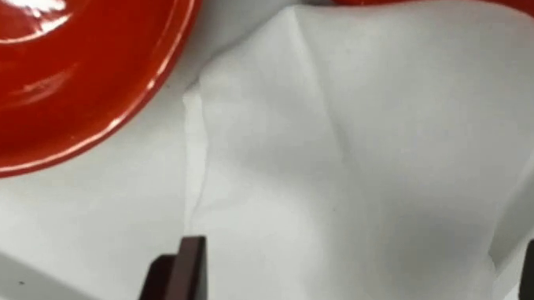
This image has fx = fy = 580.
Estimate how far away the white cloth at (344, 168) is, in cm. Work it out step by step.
True size: about 13.0 cm
Edge pixels: (186, 107), (494, 227)
Size in pixels = sqrt((494 - 186)^2 + (227 - 107)^2) = 331 px
Distance = focal length * true size / size in pixels = 580 * 13.0 / 331 = 22.8 cm
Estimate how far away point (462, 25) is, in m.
0.21
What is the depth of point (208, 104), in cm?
23.1
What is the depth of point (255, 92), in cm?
22.8
